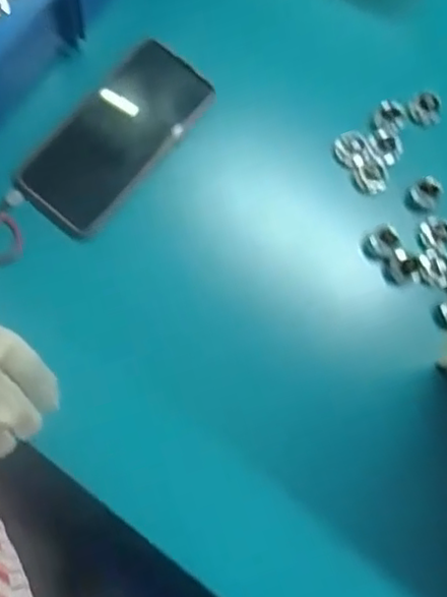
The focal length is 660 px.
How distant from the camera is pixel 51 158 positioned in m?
0.520

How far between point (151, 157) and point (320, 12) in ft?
0.866

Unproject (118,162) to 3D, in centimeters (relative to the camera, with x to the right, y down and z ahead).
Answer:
(-8.7, -11.2, 52.8)

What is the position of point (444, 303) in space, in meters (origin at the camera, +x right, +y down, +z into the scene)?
(0.175, 0.003, 0.555)

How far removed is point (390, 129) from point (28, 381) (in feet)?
1.196

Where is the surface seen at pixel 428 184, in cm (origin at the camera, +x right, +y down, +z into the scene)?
(16.6, -9.5, 56.2)

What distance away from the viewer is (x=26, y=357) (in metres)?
0.409

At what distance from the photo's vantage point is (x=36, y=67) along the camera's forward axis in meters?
0.543

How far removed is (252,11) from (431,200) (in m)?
0.257

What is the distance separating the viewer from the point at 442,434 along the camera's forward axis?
0.556 meters

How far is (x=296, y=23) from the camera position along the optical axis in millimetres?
661

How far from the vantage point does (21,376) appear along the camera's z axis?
0.411 metres

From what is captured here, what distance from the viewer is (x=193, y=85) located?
0.550 meters

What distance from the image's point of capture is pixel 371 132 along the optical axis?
0.575m

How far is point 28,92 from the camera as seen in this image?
555 millimetres
